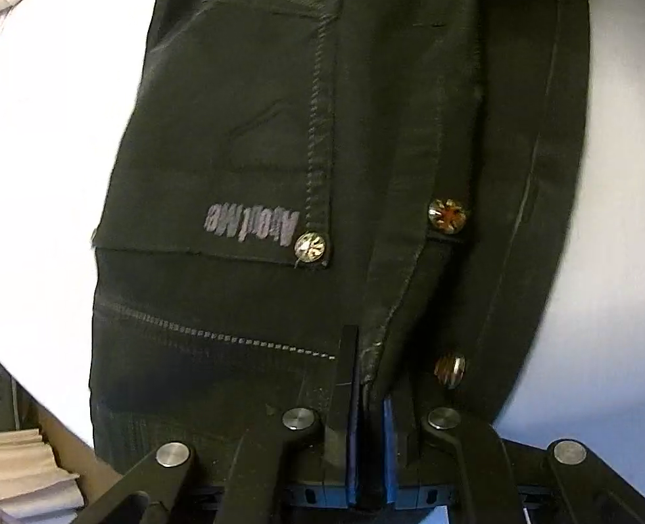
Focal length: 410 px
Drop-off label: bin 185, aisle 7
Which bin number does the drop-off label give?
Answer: The label gives bin 185.
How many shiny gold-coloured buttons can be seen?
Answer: Three buttons
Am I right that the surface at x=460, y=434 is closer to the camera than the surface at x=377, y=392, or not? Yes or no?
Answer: yes
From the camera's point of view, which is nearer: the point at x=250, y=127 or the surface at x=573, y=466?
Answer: the surface at x=573, y=466
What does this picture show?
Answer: A robot gripper is at the edge of a dark garment with stitched seams and shiny buttons, lying on a white surface.
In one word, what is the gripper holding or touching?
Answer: Garment
